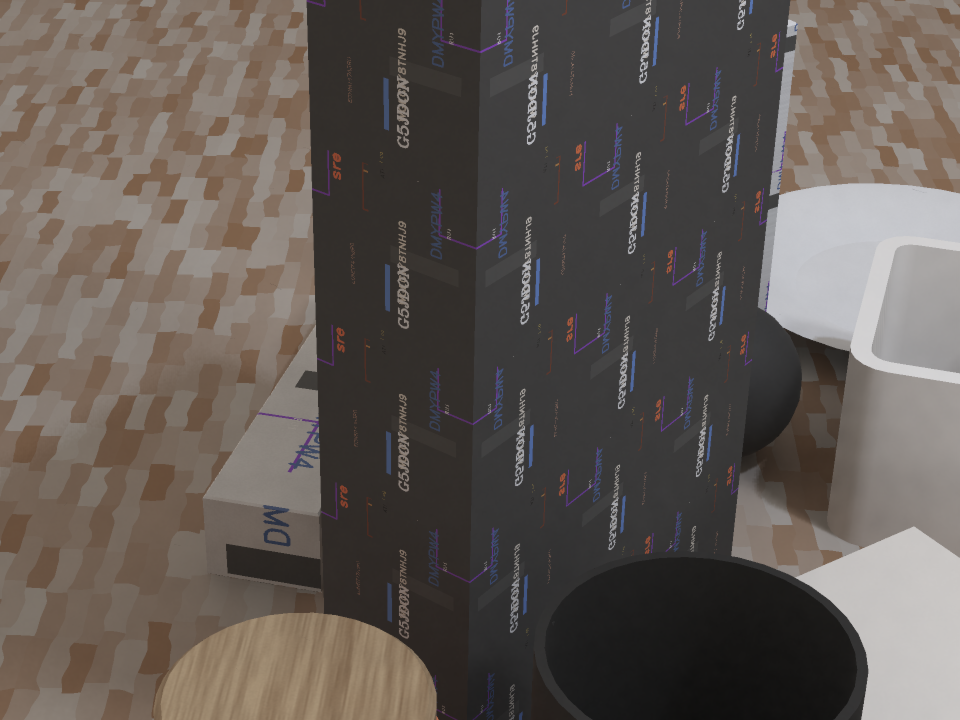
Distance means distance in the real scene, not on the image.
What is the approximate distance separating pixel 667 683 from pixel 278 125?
1.891 ft

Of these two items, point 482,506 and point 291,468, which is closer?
point 482,506

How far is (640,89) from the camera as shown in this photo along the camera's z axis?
550mm

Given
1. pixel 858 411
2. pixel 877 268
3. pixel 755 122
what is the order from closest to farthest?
pixel 755 122, pixel 858 411, pixel 877 268

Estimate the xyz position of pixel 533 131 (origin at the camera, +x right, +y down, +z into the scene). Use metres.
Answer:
(0.014, -0.061, 0.510)

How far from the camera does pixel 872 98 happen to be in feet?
3.71

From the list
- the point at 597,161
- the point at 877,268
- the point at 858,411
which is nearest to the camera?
the point at 597,161

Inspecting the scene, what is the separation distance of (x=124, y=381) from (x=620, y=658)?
1.122 ft

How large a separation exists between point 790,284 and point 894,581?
0.27 metres

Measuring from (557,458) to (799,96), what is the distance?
1.976 feet

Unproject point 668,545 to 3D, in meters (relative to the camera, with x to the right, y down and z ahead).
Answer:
(0.066, 0.065, 0.671)

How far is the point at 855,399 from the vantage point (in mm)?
715

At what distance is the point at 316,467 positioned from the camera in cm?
71.7

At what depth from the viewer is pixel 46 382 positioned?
835 mm

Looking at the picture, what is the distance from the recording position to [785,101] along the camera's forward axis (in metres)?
0.79

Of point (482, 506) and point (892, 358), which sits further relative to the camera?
point (892, 358)

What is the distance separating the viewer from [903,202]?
97.6cm

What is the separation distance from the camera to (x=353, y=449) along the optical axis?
570 millimetres

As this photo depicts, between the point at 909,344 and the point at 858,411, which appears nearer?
the point at 858,411

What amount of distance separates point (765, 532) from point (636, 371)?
0.551 feet

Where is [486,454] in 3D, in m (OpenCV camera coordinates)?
(0.002, 0.027, 0.546)

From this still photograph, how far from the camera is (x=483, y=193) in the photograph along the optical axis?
1.640ft

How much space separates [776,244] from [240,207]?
27.6 centimetres
